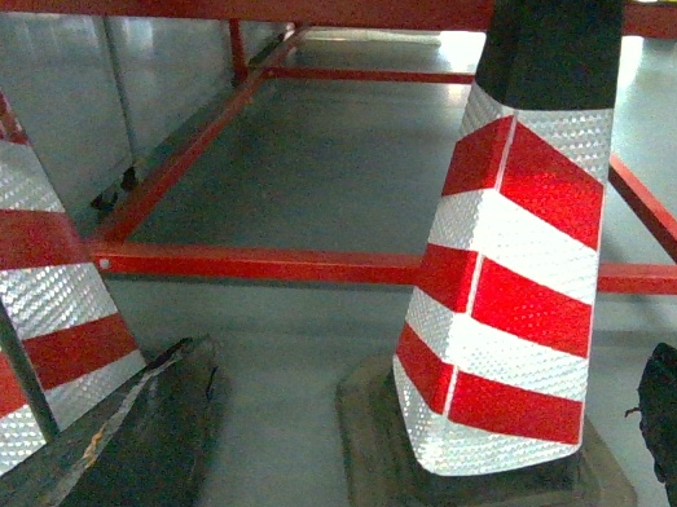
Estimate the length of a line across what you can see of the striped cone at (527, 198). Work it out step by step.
Physical span ≈ 15.9 cm
Opposite edges: (443, 190), (602, 206)
Apparent span = √((602 − 443)² + (206 − 190)²) = 160 px
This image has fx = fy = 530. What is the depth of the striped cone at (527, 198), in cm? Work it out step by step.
Depth = focal length × physical span ÷ apparent span = 530 × 15.9 ÷ 160 = 52.7 cm
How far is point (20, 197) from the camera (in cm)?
46.6
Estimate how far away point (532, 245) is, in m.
0.50
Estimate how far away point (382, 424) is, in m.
0.74
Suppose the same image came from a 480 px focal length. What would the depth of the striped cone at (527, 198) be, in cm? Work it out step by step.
Depth = focal length × physical span ÷ apparent span = 480 × 15.9 ÷ 160 = 47.7 cm
